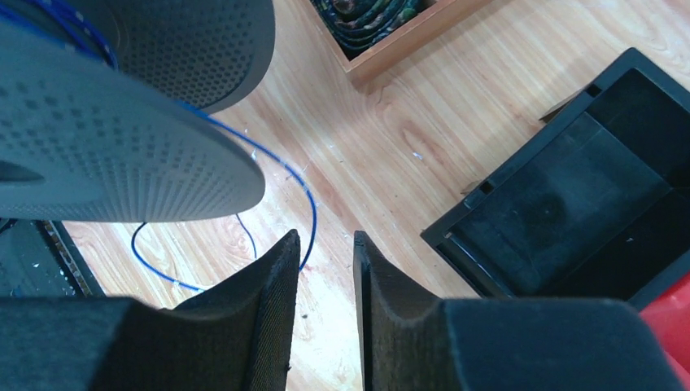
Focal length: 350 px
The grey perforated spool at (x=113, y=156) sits 9cm from the gripper's fingertips.
